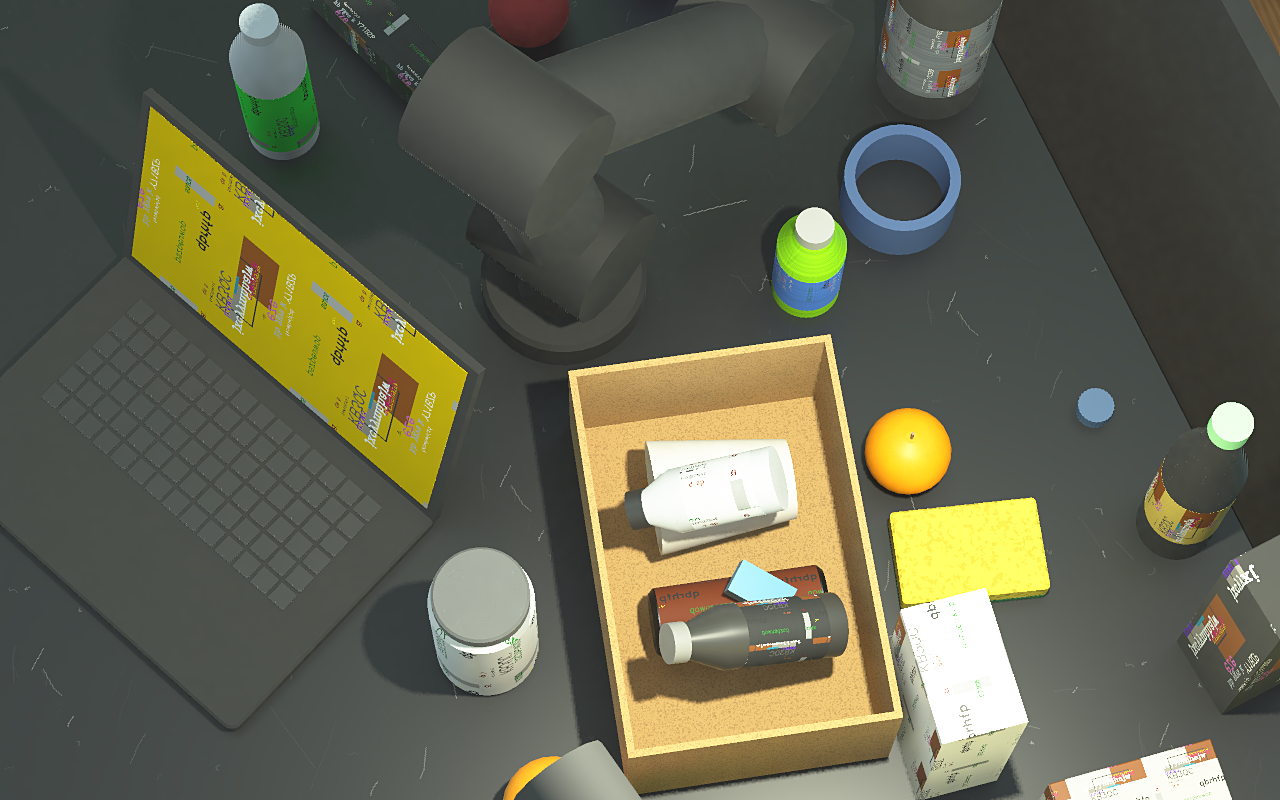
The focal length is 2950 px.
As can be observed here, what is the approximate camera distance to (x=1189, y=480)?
7.055 feet

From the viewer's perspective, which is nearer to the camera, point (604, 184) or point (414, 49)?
point (604, 184)

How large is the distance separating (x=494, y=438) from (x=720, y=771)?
0.33 meters

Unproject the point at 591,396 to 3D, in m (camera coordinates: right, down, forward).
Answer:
(-0.037, -0.003, 2.254)

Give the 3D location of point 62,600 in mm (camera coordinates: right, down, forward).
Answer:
(-445, 154, 2269)

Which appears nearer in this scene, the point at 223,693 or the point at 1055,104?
the point at 223,693

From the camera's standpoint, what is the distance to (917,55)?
232.3cm

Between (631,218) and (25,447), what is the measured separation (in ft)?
1.68

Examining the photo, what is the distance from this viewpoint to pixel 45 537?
2274 millimetres

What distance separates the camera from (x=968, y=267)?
2.37 meters

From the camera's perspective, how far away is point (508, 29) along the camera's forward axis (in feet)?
7.85

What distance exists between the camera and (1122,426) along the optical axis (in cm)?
232.8

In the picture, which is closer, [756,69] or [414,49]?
[756,69]

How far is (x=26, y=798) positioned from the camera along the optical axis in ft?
7.27

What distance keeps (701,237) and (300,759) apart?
529 millimetres

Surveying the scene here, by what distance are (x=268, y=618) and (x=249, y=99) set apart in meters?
0.41

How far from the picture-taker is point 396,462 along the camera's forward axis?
226.5cm

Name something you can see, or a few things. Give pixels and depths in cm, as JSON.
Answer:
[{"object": "block", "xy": [756, 584], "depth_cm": 219.9}]
